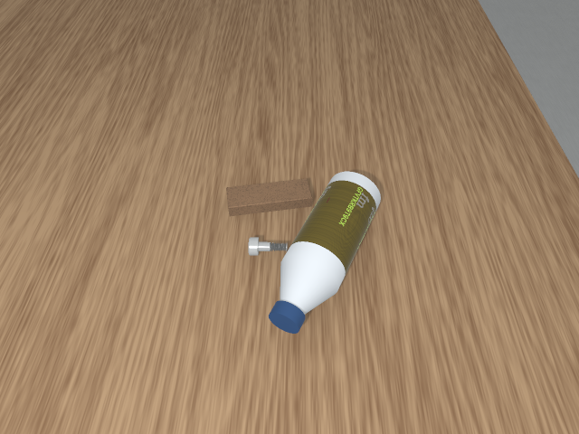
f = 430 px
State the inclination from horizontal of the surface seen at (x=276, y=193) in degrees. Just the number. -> 0
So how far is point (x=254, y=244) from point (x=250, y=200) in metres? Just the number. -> 0.064
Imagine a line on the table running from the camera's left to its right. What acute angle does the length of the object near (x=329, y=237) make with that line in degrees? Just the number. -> 64
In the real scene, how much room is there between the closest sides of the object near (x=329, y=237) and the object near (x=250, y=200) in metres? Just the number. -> 0.015
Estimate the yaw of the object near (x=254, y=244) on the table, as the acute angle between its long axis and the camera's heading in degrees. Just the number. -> 90
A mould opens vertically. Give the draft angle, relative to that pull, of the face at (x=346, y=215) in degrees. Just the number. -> 71
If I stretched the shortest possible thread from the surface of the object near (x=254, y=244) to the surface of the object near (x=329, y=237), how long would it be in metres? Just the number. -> 0.013
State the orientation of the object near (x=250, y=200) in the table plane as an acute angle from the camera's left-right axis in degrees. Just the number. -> 9
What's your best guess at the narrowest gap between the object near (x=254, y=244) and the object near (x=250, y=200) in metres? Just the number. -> 0.042
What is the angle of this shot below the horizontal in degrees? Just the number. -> 50
